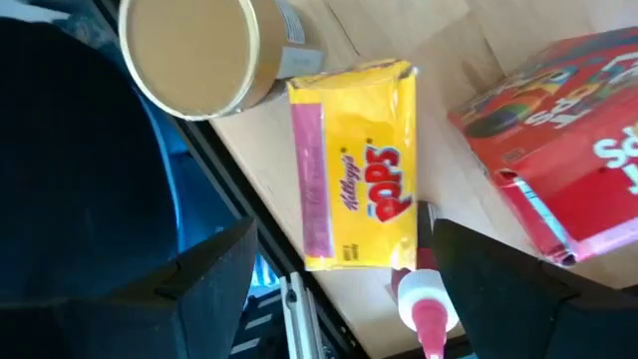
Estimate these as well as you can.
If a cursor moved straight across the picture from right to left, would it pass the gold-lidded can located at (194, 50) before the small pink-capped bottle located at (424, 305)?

no

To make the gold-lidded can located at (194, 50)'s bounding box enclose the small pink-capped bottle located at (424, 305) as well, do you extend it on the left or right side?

right

